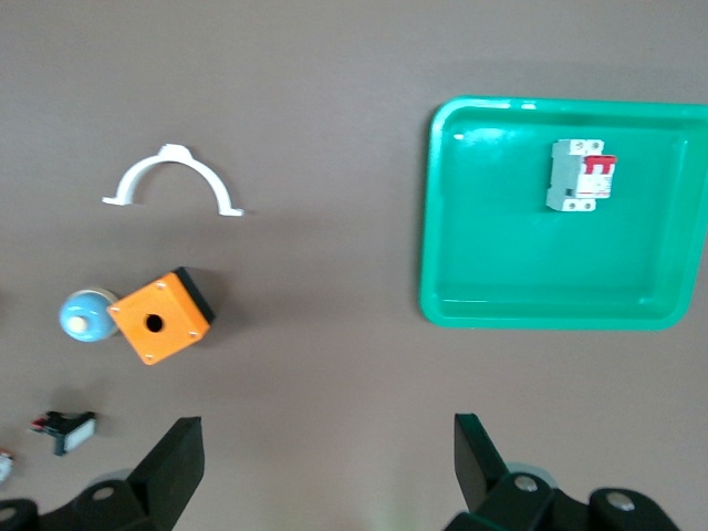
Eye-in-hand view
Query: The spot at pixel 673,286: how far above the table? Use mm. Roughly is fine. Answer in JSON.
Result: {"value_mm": 20}
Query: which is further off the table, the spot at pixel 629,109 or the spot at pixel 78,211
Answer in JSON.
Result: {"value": "spot at pixel 629,109"}
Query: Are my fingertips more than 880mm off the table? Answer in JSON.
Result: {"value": false}
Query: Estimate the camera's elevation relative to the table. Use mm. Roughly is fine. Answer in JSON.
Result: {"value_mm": 508}
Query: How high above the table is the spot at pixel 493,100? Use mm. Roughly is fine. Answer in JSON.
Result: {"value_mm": 29}
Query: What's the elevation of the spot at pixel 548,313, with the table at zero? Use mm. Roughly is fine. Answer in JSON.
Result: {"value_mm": 15}
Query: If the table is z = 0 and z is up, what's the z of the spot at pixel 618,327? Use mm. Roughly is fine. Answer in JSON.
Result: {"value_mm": 20}
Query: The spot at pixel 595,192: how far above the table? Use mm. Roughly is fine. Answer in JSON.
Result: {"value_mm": 68}
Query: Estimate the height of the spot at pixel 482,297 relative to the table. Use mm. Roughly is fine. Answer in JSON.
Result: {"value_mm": 0}
